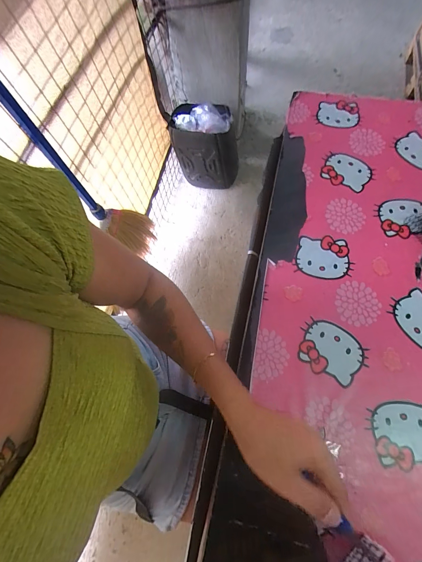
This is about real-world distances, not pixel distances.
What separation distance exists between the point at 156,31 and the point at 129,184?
1.967 feet

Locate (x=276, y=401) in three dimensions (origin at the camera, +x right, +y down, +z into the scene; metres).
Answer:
(0.085, 0.157, 0.365)

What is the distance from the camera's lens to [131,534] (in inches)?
41.09

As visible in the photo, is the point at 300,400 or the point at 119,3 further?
the point at 119,3

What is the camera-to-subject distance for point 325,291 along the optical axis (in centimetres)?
41.8

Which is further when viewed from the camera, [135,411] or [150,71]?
[150,71]

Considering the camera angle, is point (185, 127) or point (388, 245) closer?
point (388, 245)

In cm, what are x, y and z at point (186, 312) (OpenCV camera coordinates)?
(-3.3, 4.3, 37.3)

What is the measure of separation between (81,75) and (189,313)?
0.79 meters

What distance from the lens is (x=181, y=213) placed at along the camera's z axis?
1.60 meters

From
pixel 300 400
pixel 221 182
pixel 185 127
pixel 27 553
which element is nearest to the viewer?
pixel 27 553

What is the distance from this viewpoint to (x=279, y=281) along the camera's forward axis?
1.398 feet

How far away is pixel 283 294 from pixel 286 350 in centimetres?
8.2

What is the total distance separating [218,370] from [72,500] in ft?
0.55

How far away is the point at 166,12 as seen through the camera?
3.553 ft

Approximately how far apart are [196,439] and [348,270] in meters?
0.39

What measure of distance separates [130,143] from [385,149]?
0.89m

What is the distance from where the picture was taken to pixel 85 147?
32.79 inches

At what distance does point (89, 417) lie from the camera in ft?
0.71

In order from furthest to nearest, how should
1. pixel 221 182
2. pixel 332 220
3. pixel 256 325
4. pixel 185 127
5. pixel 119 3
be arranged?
pixel 221 182 > pixel 185 127 > pixel 119 3 > pixel 332 220 > pixel 256 325

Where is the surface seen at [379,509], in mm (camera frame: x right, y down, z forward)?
(192, 261, 320)

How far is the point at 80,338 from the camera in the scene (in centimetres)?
21.2

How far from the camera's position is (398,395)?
0.36m
